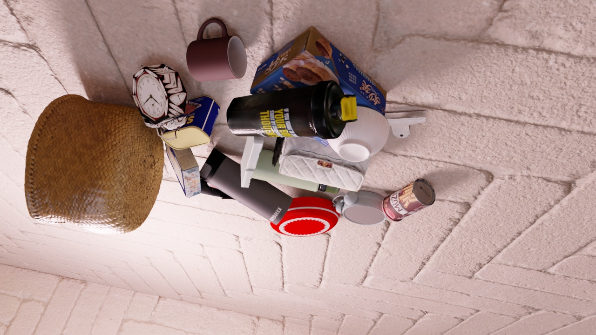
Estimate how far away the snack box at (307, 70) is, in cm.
78.7
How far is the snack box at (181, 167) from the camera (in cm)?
103.4
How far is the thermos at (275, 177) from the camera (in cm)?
103.4
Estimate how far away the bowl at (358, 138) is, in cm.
77.6
